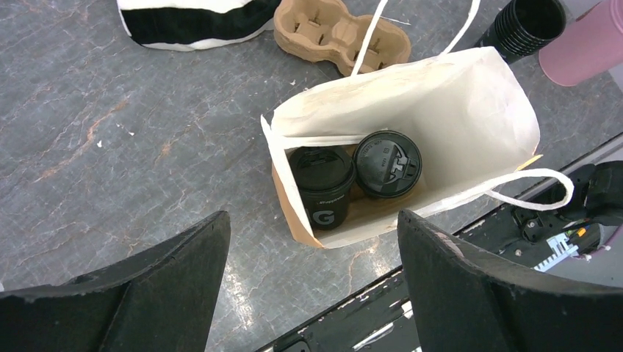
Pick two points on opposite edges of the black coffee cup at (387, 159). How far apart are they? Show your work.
True size ≈ 8.6 cm
Opposite edges: (387, 130), (387, 197)
Size in the image = 197 − 130 = 67 px
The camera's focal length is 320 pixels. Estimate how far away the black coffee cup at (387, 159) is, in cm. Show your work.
Distance from the camera = focal length × true size / size in the image = 320 × 8.6 / 67 = 41.1 cm
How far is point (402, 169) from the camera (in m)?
0.403
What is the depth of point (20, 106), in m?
0.471
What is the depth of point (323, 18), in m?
0.518
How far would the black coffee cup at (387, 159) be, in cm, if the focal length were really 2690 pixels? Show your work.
Distance from the camera = focal length × true size / size in the image = 2690 × 8.6 / 67 = 345.3 cm
